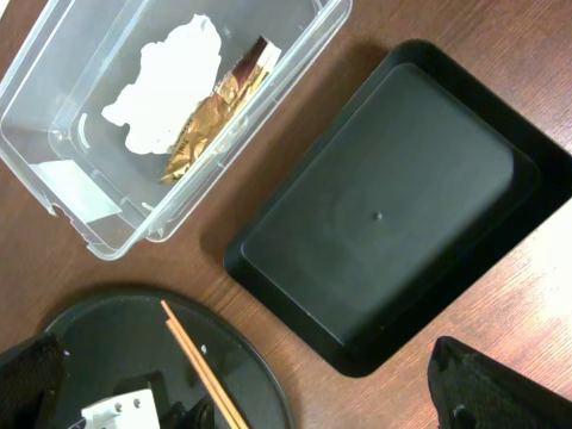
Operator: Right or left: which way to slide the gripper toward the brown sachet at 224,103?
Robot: Left
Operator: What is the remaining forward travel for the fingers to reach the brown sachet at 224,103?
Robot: Roughly 0.310 metres
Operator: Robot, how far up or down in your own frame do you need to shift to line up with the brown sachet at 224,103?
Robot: 0.013 metres up
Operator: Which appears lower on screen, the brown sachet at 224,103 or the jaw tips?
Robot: The jaw tips
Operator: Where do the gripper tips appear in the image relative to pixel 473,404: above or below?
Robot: Above
